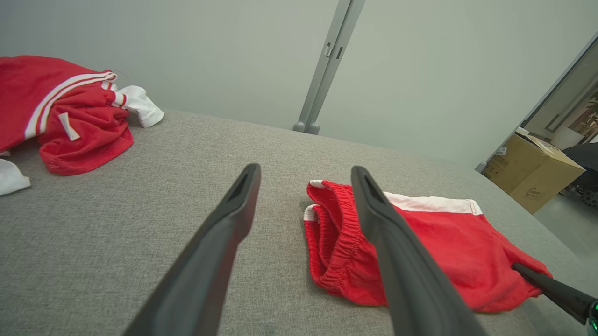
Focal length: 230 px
Looking at the cardboard box seen at (527, 172) and the surface at (112, 17), the one further back is the cardboard box seen at (527, 172).
Along the optical axis, the surface at (176, 239) is offset behind the surface at (210, 238) by 12.2 cm.
The distance from the camera to the surface at (244, 45) comes out to 66.7 cm.
For the surface at (123, 152) versus the surface at (402, 122), the deeper object is the surface at (402, 122).
Taking depth into account, the surface at (244, 45) and the surface at (496, 95) are 105.7 cm apart.
From the viewpoint of this photo, the surface at (496, 95) is 95.0 cm away.
The surface at (210, 238) lies at a distance from the cardboard box seen at (527, 172) of about 150.8 cm.
